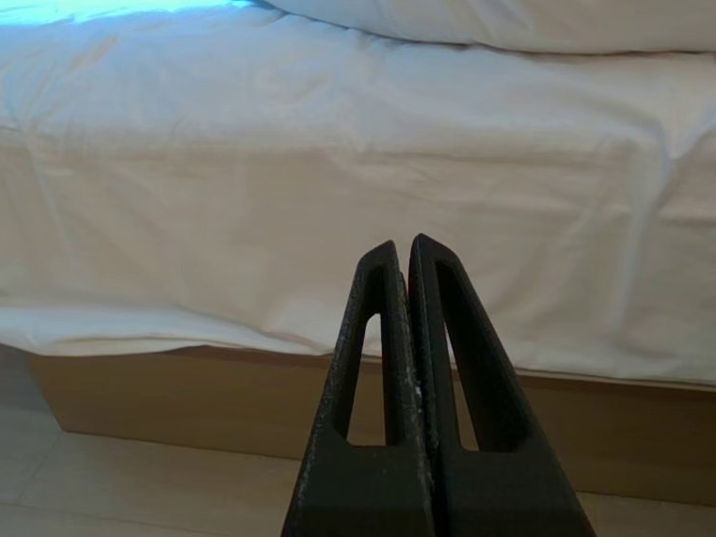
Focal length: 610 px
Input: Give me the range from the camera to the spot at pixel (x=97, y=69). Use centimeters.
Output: Approximately 61.6 centimeters
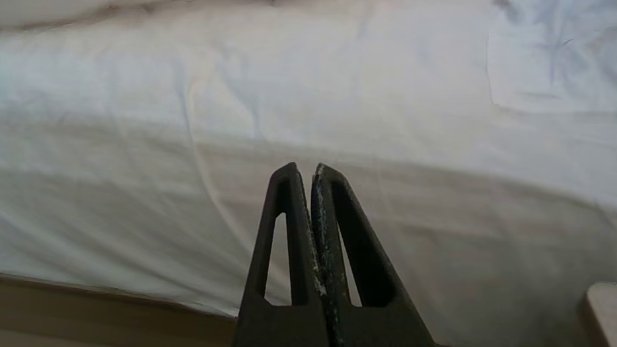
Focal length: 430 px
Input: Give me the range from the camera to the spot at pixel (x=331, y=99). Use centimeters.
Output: Approximately 41.1 centimeters
